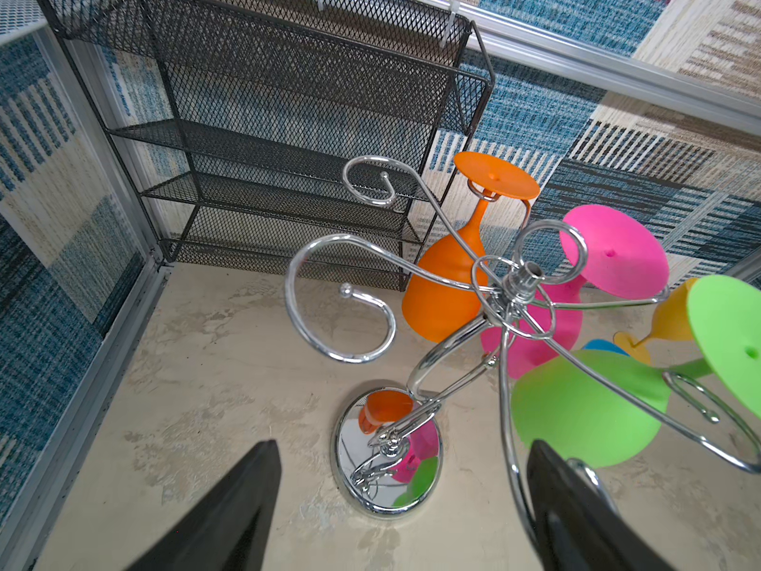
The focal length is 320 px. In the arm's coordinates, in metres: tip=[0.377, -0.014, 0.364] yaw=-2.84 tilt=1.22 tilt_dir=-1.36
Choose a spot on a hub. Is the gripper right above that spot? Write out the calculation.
Hub: at (519, 281)
Going straight down, the gripper lands at: (321, 558)
Gap right in the image ≈ 0.073 m
Gap up in the image ≈ 0.090 m
Image right, in the arm's axes = (cos(yaw), sin(yaw)) = (cos(-2.84), sin(-2.84)) = (-0.955, -0.297)
Image up, in the arm's axes = (-sin(yaw), cos(yaw)) = (0.297, -0.955)
Move = gap right · image right + gap up · image up = 0.073 · (-0.955, -0.297) + 0.090 · (0.297, -0.955) = (-0.043, -0.108) m
Goal = tip + move = (0.377, -0.014) + (-0.043, -0.108) = (0.334, -0.122) m
Length of the move = √((-0.043)² + (-0.108)²) = 0.116 m
Lined up (within 0.02 m)? 0.116 ≥ 0.02, so no
